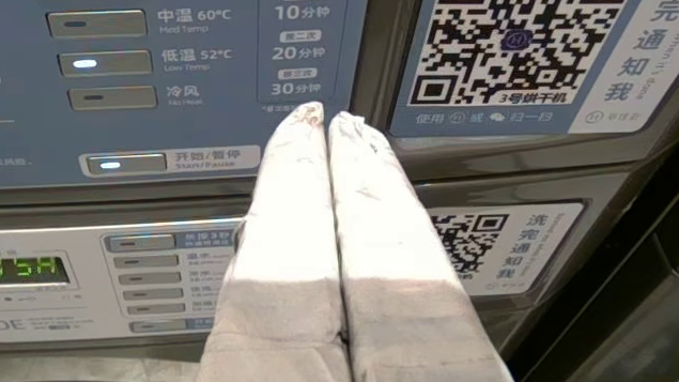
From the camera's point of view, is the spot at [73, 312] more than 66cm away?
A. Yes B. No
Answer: B. No
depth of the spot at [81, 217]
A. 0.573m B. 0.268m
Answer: B. 0.268m
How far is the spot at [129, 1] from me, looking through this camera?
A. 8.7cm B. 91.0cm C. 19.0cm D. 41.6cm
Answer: C. 19.0cm
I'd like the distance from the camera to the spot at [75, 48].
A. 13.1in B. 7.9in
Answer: B. 7.9in
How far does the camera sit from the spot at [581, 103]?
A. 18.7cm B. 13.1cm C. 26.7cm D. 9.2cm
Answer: C. 26.7cm
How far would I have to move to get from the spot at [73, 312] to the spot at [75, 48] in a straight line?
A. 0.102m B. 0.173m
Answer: B. 0.173m
